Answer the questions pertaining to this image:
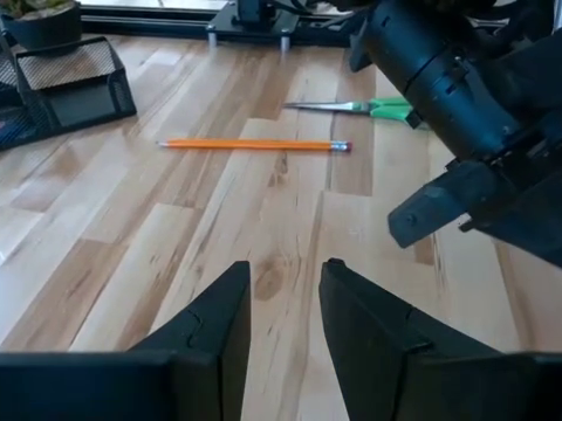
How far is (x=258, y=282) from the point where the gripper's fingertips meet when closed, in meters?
0.149

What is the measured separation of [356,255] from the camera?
27.3cm

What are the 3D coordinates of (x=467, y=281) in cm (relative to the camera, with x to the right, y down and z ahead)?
(12.4, 4.7, 26.0)

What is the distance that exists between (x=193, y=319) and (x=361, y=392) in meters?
0.038

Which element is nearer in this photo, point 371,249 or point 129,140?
point 371,249

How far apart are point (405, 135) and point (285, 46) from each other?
0.236 meters

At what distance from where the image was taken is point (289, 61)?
499mm

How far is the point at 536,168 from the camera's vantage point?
193 mm

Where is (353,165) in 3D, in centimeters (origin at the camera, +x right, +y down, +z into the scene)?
(6.4, -4.0, 34.6)

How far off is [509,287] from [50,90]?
50.1 cm

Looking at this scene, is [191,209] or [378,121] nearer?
[191,209]

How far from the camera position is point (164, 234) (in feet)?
0.932

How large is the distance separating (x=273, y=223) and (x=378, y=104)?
196mm

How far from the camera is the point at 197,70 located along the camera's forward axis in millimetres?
482

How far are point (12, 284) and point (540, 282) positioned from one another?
357 mm

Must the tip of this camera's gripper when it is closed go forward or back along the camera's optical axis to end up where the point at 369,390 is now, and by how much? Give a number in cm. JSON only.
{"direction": "back", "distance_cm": 3.6}

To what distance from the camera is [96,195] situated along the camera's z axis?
31.4cm

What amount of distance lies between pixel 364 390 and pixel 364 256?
0.658 ft

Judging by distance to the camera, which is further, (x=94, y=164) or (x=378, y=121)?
(x=378, y=121)

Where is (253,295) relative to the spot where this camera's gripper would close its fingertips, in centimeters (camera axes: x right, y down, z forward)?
(-2.1, 3.6, 13.8)

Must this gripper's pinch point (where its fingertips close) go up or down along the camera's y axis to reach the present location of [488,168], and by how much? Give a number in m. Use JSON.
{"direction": "up", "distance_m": 0.041}

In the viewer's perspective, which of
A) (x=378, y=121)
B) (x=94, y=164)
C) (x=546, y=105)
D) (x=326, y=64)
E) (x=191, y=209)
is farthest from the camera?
(x=326, y=64)

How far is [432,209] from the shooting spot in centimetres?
20.4

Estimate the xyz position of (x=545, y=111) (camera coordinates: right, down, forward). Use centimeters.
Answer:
(13.0, -4.9, 19.5)

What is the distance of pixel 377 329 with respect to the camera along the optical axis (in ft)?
0.230

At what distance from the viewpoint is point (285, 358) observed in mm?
218

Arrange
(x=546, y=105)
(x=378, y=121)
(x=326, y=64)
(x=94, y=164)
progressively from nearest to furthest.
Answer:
(x=546, y=105)
(x=94, y=164)
(x=378, y=121)
(x=326, y=64)
